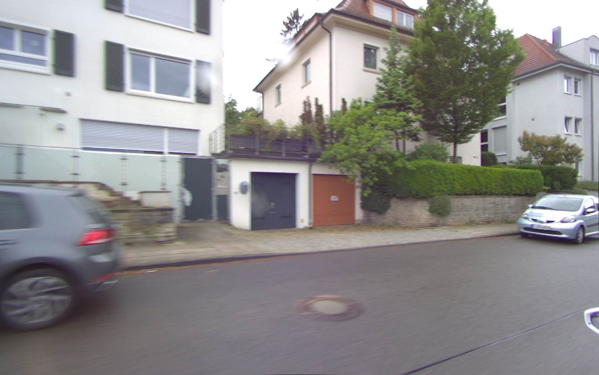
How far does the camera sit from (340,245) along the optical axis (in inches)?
304

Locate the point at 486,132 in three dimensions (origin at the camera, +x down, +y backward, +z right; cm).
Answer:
(-460, -2585, 1556)

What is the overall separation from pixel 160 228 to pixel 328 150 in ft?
21.8

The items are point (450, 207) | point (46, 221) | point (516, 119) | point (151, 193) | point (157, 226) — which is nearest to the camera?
point (46, 221)

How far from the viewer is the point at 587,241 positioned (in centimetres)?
949

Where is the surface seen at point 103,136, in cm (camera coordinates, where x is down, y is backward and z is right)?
(-191, -1152, -743)

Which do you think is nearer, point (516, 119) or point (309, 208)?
point (309, 208)

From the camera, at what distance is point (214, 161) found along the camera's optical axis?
10874mm

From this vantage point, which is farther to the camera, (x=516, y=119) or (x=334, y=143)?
(x=516, y=119)

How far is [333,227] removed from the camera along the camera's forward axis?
1175 cm

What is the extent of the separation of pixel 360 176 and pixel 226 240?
829 cm

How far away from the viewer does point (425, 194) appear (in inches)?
478

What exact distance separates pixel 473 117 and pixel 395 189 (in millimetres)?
5150

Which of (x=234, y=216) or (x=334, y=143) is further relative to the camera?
(x=334, y=143)

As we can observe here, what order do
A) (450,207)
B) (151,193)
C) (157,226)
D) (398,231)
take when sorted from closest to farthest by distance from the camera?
(157,226) → (151,193) → (398,231) → (450,207)

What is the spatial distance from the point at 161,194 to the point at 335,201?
303 inches

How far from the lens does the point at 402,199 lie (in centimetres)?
1288

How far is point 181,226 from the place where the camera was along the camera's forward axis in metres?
9.49

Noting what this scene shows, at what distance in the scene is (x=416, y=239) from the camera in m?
8.86

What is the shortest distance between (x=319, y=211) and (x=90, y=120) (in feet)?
30.8

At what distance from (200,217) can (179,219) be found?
657mm

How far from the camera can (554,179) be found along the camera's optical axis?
16714 mm

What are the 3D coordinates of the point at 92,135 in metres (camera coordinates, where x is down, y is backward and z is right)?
(-1.93, -11.40, -7.76)
